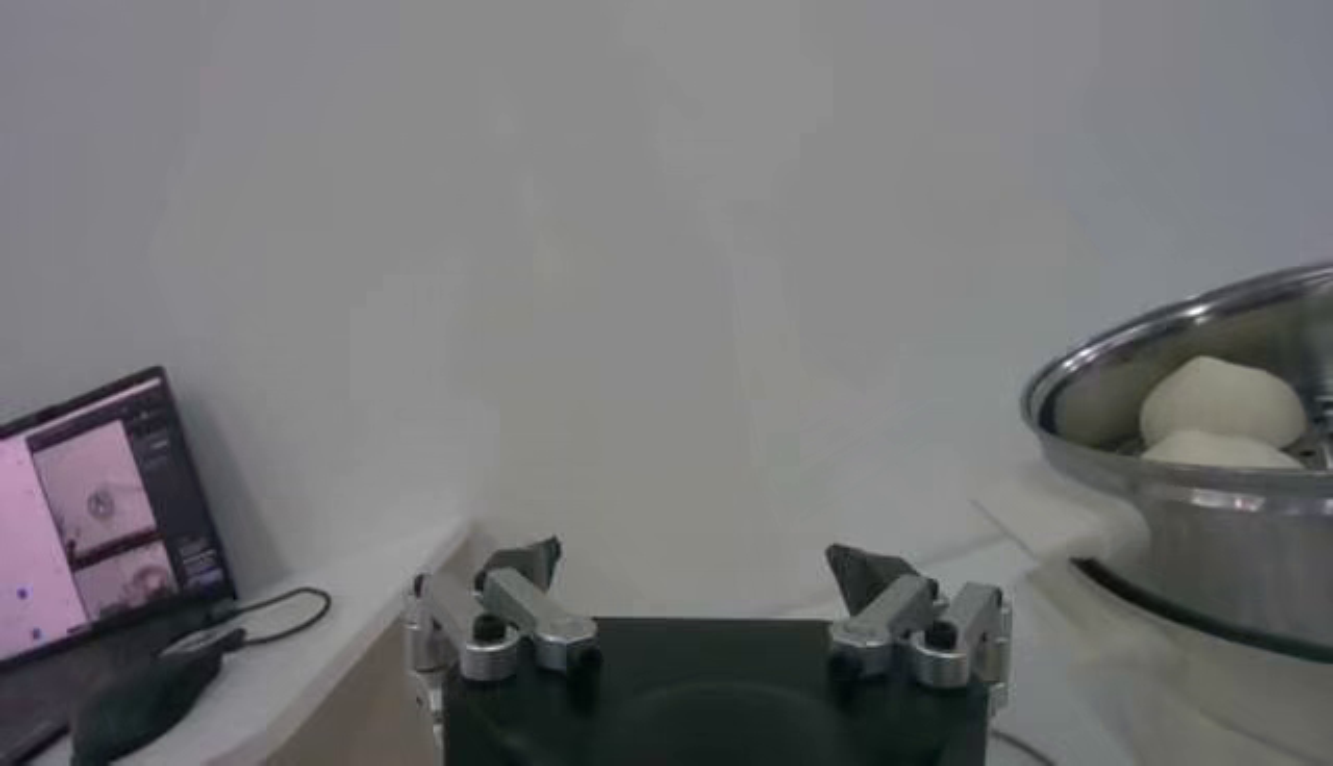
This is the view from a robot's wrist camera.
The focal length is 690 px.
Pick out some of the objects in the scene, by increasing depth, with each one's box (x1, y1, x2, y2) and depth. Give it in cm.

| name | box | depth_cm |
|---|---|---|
| metal steamer pot | [1021, 264, 1333, 662] | 25.6 |
| white steamed bun | [1143, 431, 1302, 468] | 32.3 |
| white steamed bun | [1139, 356, 1306, 448] | 38.3 |
| black computer mouse | [71, 641, 231, 766] | 43.5 |
| laptop | [0, 368, 235, 764] | 70.2 |

